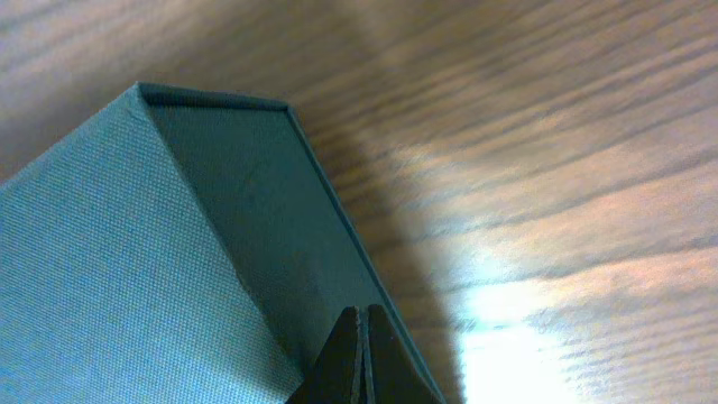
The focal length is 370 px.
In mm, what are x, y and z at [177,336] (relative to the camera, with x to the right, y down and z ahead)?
(-41, 31, 83)

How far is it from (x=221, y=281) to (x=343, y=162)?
0.283 feet

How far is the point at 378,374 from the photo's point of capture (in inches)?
2.50

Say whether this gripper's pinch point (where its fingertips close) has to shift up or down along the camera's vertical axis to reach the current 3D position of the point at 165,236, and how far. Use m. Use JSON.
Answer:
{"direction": "up", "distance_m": 0.027}

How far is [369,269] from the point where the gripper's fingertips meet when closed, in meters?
0.06

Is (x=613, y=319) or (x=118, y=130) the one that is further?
(x=613, y=319)

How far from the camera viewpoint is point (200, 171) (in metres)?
0.08

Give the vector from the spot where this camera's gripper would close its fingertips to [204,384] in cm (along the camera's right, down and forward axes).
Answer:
(-3.6, 0.9, -0.9)

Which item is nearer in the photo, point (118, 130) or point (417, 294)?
point (118, 130)

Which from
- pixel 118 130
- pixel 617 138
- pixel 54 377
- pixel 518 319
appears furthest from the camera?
pixel 518 319

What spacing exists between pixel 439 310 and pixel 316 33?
12.7 cm

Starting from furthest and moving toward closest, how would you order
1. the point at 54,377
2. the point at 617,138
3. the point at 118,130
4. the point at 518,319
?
the point at 518,319
the point at 617,138
the point at 54,377
the point at 118,130

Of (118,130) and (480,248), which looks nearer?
(118,130)

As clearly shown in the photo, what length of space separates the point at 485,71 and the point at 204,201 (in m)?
0.11

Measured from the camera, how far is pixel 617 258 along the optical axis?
0.14 m

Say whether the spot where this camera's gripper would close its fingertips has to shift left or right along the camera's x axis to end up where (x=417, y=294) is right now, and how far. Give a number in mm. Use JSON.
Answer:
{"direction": "right", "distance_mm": 27}

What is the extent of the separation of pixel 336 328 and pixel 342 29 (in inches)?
4.50

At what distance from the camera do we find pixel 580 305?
5.74 inches

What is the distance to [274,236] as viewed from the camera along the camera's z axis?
0.322ft

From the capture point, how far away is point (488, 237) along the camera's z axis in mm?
148

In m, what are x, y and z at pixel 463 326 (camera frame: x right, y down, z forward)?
(0.047, 0.054, 0.158)

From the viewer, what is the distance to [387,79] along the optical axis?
0.14 metres

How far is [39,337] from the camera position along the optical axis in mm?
91

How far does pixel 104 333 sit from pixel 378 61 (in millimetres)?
125

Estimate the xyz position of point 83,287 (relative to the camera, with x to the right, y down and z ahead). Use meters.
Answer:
(-0.064, 0.021, 0.085)

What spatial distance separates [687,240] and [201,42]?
20.8 centimetres

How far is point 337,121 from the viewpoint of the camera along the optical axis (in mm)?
151
